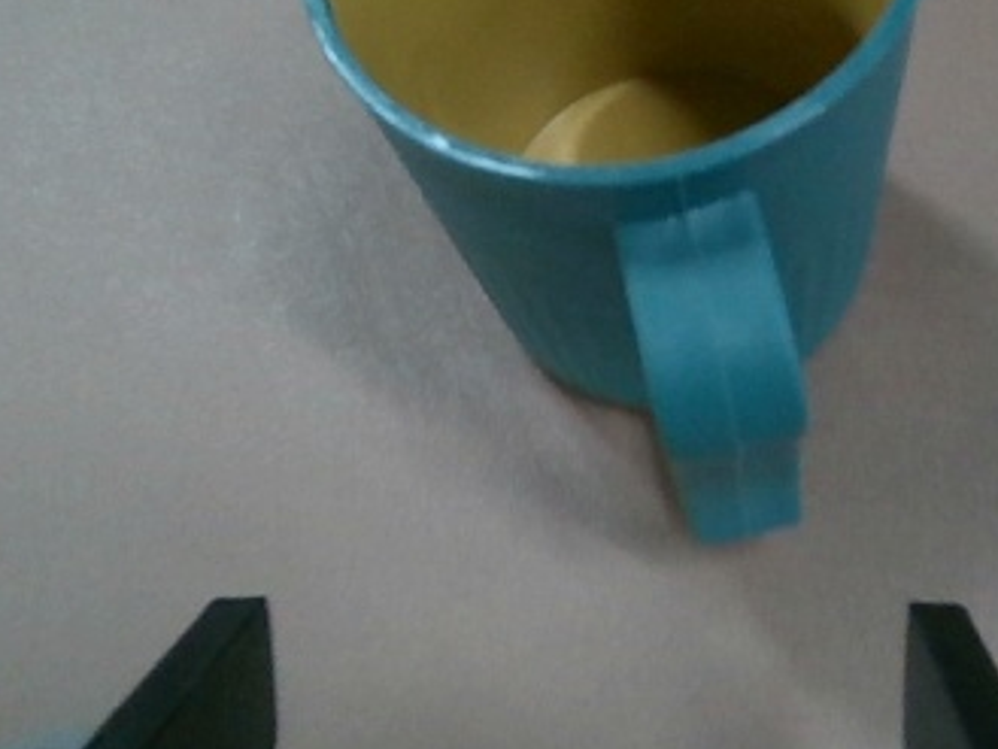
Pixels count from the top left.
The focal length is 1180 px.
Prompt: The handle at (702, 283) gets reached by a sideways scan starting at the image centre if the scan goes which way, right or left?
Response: Right

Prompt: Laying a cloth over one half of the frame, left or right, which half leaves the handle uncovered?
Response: Left

